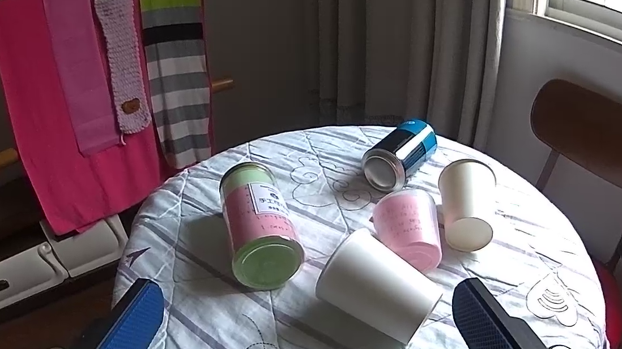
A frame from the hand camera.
Of the blue can and the white cup at [465, 182], the camera is farther from the blue can.
The true width of the green-lidded jar is 0.06 metres.
The blue can is approximately 0.06 metres in width.
Measured in 3D, the distance from the pink cup at [405, 223] to the white cup at [465, 182] is 0.10 metres.
